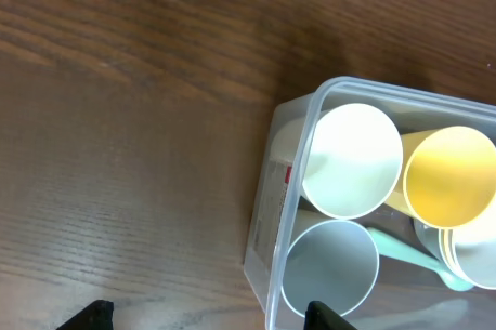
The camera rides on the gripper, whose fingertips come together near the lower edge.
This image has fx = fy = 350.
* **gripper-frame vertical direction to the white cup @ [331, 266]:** Down.
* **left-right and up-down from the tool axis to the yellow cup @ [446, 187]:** Right 8 inches, down 2 inches.
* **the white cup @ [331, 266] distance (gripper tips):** 9 inches.
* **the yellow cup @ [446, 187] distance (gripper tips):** 11 inches.
